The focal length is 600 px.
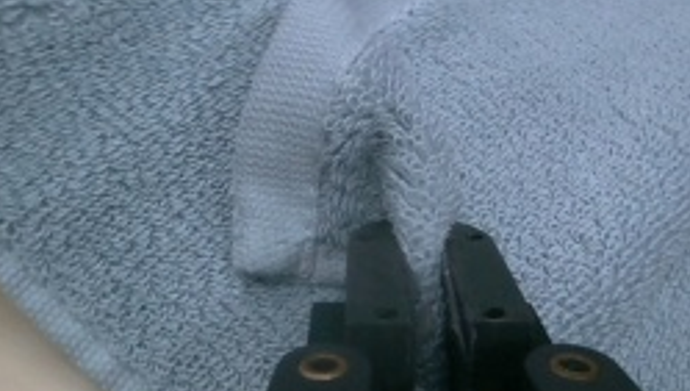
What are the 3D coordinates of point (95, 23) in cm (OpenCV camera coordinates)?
(-5.0, -3.4, 12.3)

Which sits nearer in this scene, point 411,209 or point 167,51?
point 411,209

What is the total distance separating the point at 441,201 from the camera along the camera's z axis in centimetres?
10.8

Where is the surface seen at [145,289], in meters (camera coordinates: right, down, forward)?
(-0.033, 0.016, 0.099)

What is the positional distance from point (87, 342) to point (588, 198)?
0.338ft

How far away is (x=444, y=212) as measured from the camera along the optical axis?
10.8 centimetres

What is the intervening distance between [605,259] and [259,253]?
2.66 inches

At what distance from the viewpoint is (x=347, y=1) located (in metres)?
0.144

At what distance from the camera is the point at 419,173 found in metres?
0.108

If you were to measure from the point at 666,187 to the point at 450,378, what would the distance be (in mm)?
87

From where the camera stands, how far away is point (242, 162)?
0.117 metres

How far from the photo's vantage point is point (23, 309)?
0.314 ft

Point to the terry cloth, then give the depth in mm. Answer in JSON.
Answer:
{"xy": [544, 120], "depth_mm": 150}

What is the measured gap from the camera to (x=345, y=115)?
10.7 centimetres

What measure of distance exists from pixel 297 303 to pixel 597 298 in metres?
0.055

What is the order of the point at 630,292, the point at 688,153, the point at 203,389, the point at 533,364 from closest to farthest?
the point at 533,364 → the point at 203,389 → the point at 630,292 → the point at 688,153

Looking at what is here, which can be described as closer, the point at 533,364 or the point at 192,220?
the point at 533,364

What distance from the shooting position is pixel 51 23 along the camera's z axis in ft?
0.383
